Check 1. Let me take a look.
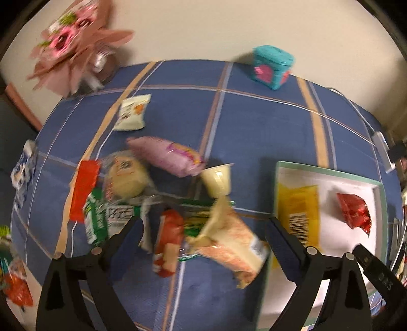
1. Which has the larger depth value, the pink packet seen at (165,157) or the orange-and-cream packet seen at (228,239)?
The pink packet.
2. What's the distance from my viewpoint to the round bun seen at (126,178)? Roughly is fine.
173 mm.
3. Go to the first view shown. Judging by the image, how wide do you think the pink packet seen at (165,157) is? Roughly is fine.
36 mm.
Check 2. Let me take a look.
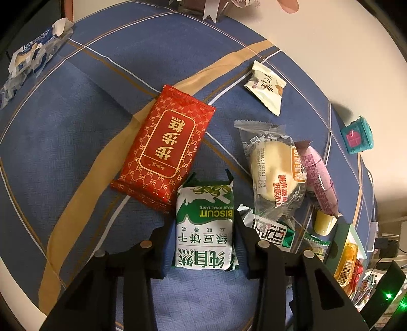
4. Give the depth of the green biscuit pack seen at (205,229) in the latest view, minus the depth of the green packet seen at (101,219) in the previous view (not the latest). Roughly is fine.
-68 mm.
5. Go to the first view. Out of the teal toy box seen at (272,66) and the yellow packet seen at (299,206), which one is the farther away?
The teal toy box.
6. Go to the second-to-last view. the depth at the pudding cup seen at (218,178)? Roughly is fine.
183 mm.
